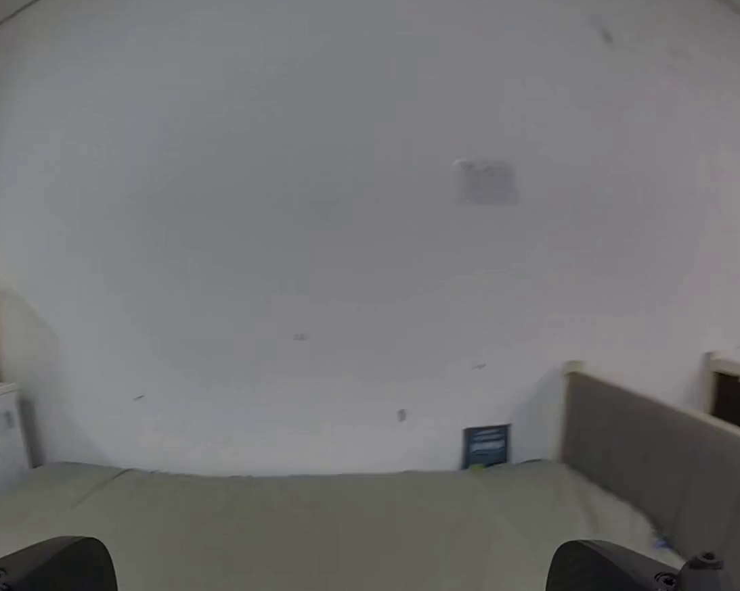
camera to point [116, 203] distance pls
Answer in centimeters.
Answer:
125.8 cm
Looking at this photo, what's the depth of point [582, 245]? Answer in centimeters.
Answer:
129.7 cm
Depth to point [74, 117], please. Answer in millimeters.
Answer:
1259 mm
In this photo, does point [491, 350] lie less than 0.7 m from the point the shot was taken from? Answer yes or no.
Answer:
no
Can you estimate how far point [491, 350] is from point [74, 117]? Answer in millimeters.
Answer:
1974 mm
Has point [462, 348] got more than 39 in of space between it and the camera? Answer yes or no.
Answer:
yes
